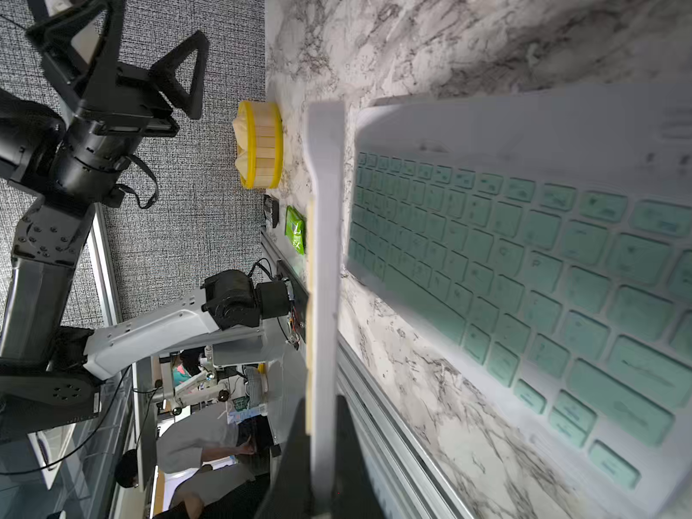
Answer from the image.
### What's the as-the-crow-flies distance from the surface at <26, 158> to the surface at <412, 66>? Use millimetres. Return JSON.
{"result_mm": 362}

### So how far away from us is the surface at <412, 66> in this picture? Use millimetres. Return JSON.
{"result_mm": 226}

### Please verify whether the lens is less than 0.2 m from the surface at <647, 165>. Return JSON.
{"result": true}

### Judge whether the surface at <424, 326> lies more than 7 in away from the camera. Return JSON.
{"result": true}

